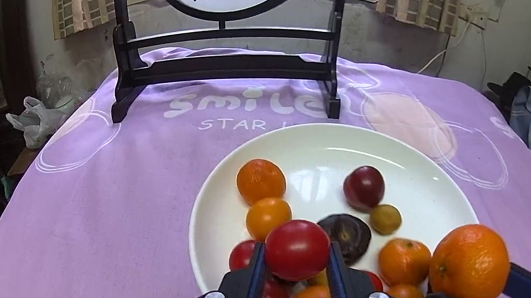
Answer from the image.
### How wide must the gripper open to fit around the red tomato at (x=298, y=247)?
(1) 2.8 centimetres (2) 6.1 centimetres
(1) 2.8 centimetres

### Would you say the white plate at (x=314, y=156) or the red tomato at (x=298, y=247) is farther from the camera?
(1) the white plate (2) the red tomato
(1) the white plate

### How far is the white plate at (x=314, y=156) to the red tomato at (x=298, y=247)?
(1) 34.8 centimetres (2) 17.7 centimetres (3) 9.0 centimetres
(2) 17.7 centimetres

